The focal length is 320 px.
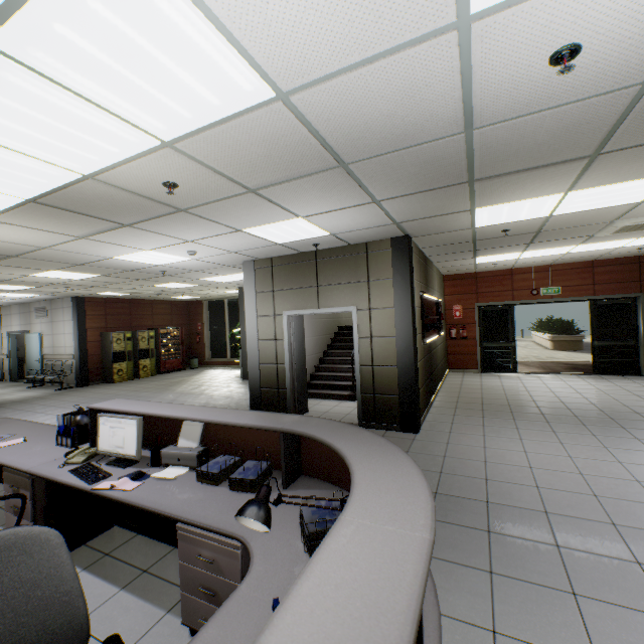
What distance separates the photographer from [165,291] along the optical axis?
37.7 feet

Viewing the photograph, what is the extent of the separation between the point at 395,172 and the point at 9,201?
3.84m

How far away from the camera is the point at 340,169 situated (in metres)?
2.90

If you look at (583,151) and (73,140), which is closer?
(73,140)

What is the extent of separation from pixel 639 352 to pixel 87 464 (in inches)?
492

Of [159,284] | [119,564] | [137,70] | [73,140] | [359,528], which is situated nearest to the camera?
[359,528]

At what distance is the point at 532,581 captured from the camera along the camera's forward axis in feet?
7.57

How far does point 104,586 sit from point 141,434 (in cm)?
111

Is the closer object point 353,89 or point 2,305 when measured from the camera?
point 353,89

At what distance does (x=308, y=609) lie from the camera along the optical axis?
818mm

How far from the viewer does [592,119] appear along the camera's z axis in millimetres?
2320

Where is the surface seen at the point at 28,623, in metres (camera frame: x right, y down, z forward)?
(-1.03, 1.06, 1.14)

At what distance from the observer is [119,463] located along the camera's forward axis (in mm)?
2766

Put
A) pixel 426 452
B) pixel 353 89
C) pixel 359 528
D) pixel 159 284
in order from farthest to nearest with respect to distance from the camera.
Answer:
pixel 159 284
pixel 426 452
pixel 353 89
pixel 359 528

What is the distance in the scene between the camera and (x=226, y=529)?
1.83 meters

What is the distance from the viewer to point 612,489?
3412 millimetres

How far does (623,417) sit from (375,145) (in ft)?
21.4

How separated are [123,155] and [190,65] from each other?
118 cm

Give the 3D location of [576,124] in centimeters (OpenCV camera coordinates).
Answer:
(187, -146, 237)

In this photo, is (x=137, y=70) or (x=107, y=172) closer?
(x=137, y=70)

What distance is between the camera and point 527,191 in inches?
144

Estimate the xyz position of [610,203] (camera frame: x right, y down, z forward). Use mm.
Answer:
(3795, -1556, 4238)

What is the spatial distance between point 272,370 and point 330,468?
4433 mm
